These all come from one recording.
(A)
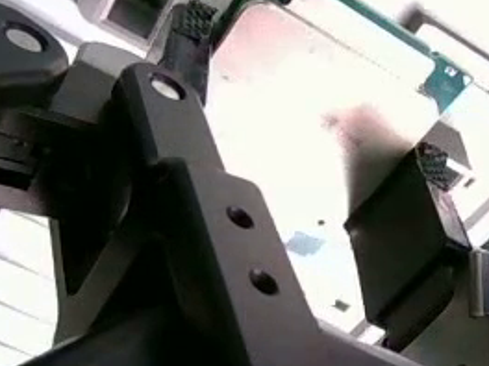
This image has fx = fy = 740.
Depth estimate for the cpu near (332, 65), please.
roughly 5.8 in
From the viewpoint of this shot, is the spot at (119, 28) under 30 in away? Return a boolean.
true
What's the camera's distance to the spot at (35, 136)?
roughly 4.3 in
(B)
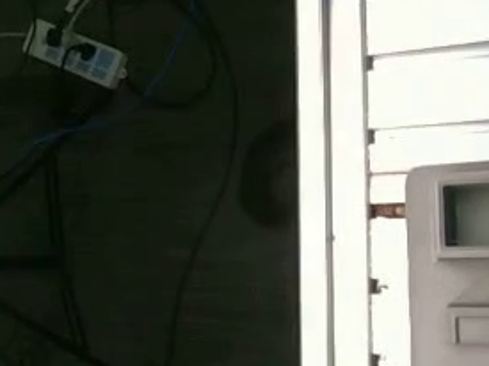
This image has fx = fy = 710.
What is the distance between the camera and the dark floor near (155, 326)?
roughly 44.5 in
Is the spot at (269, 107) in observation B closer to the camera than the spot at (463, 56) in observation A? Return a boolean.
false
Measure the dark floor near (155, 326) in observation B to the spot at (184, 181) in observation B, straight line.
roughly 9.4 in
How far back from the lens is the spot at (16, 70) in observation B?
roughly 48.9 in
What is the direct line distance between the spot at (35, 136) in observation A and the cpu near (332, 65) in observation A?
roughly 2.5 in
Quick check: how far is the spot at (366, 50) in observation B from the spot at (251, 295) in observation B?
roughly 30.7 in
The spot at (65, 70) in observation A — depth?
roughly 4.5 in
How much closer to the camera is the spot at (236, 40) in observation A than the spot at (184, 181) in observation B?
39.5 in
